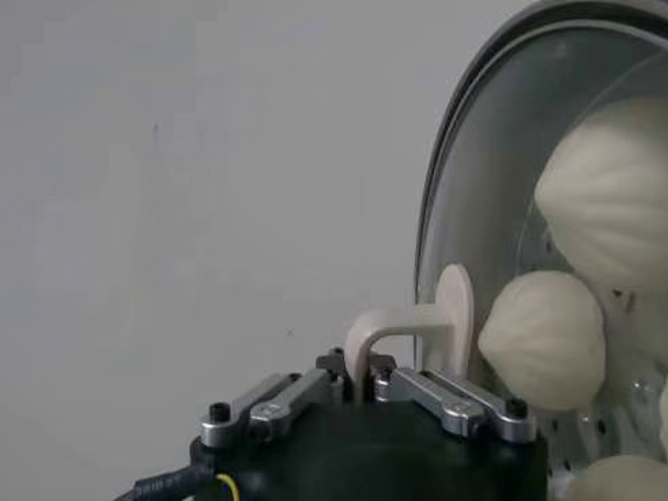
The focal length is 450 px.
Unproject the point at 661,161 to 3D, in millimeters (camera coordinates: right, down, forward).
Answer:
(112, -30, 152)

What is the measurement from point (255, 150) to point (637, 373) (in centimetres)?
39.1

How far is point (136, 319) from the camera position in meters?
0.50

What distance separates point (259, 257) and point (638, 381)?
37.3 cm

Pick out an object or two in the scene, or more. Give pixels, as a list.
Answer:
- clear glass cover (490, 177)

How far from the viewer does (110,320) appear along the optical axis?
1.653 feet

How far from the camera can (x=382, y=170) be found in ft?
1.60

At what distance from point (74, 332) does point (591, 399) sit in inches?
20.18

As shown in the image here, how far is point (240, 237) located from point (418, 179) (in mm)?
206

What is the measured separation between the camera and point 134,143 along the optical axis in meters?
0.48

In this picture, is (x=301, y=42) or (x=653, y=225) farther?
(x=301, y=42)

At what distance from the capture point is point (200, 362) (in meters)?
0.51

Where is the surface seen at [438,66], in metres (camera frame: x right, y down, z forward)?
(0.111, -0.196, 0.476)

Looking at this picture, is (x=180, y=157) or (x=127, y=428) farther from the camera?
(x=127, y=428)

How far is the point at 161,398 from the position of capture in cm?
51.7

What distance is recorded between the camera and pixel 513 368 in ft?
0.77

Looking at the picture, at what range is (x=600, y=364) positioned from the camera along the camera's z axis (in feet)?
0.71

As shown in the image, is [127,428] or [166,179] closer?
[166,179]
